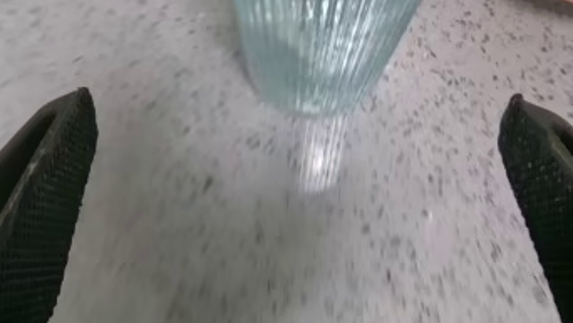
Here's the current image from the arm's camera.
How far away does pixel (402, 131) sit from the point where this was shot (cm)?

26.6

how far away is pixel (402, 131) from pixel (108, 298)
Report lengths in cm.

15.7

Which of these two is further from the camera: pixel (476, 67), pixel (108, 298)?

pixel (476, 67)

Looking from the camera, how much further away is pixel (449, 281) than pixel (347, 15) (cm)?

6.5

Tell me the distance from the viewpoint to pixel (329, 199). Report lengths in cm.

25.4

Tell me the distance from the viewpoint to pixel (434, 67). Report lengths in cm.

27.8

